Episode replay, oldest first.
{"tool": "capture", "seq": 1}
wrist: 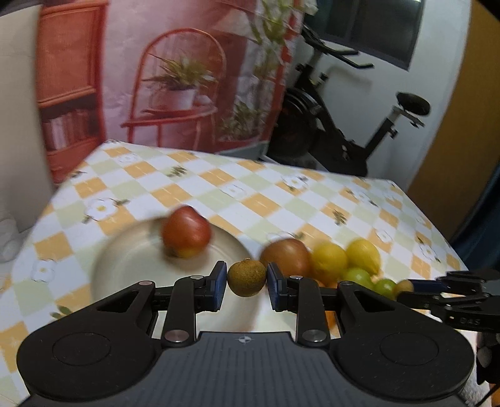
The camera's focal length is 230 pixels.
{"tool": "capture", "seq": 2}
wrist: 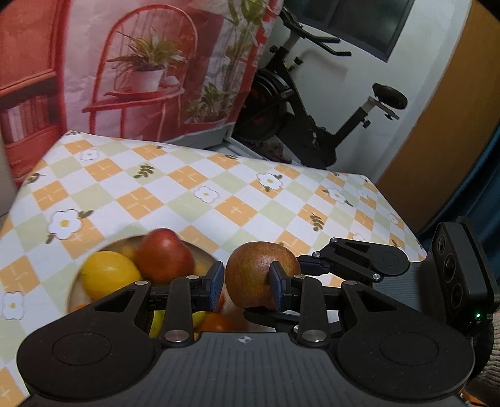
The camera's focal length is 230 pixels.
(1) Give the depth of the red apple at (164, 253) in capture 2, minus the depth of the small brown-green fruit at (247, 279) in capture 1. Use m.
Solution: 0.07 m
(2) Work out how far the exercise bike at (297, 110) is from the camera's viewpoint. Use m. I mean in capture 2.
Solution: 1.24 m
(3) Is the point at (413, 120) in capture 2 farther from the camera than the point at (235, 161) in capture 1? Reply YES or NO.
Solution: YES
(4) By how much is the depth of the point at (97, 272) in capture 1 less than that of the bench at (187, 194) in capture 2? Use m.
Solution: 0.16 m
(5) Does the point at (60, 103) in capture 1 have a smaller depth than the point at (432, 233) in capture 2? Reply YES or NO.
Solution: YES
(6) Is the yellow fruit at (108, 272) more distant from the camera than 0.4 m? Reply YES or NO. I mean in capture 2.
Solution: NO
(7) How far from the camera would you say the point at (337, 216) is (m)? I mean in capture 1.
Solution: 0.44 m
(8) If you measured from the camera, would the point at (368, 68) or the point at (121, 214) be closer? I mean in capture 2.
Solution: The point at (121, 214)
